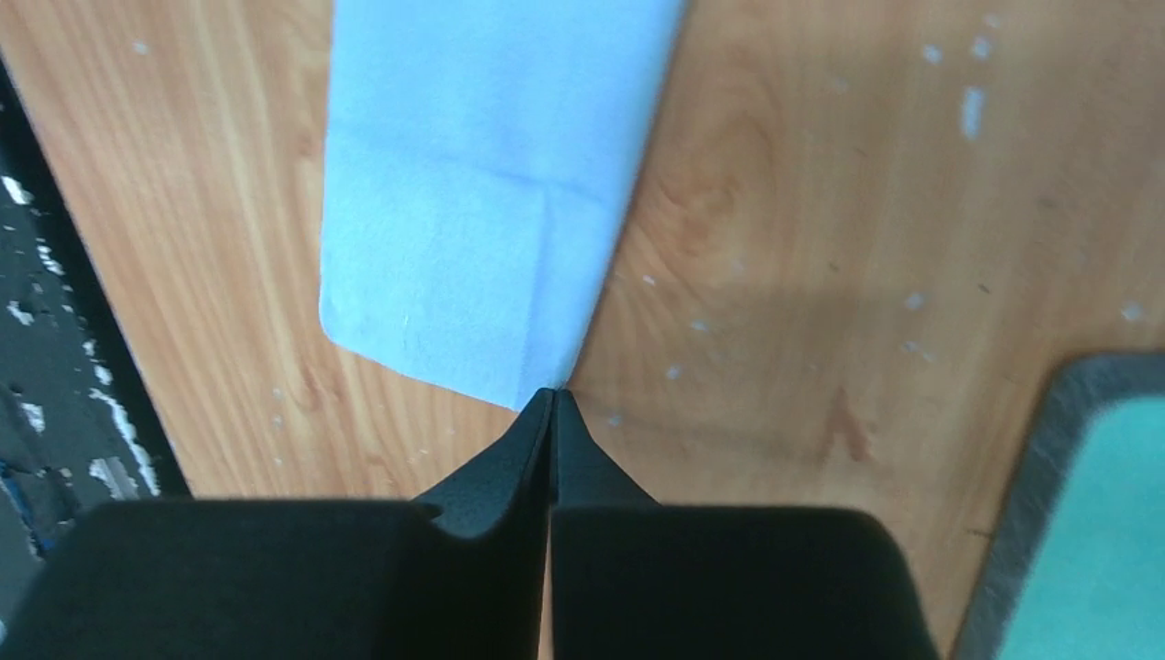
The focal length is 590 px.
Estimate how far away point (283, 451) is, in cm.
18.4
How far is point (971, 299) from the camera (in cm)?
12.2
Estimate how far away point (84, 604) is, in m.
0.030
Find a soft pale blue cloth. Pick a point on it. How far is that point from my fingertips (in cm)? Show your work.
Where the fingertips would meet: at (553, 404), depth ≈ 14.9 cm
Soft pale blue cloth: at (491, 102), depth ≈ 12.0 cm
Ahead = object depth - fingertip depth = 12.0 - 14.9 = -2.9 cm
Right of the fingertips ≈ -1.2 cm
Down from the fingertips ≈ -6.5 cm
Straight-line distance = sqrt(ahead^2 + right^2 + down^2) = sqrt((-2.9)^2 + (-1.2)^2 + (-6.5)^2) = 7.2 cm
